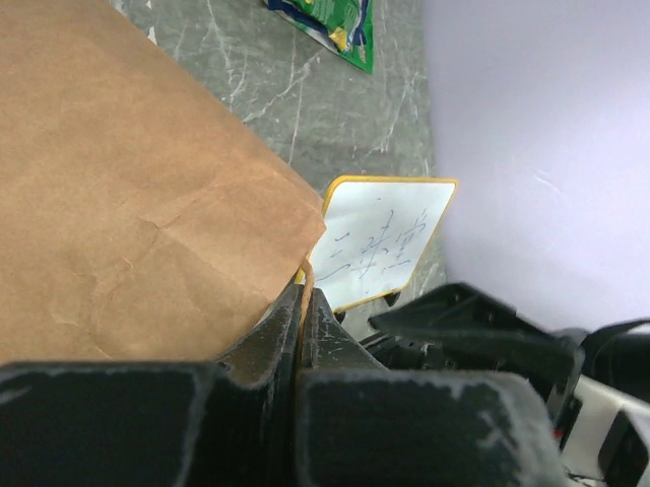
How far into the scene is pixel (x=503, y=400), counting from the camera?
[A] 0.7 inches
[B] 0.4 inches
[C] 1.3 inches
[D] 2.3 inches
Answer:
C
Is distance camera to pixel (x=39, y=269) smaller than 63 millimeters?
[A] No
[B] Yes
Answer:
A
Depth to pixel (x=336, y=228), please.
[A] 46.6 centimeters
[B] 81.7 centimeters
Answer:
A
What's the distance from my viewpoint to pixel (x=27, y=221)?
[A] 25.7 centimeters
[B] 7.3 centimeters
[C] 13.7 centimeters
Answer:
C
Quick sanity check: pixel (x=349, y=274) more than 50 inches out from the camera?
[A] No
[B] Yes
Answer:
A
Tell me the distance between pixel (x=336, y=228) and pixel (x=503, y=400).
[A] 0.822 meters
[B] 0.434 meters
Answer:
B
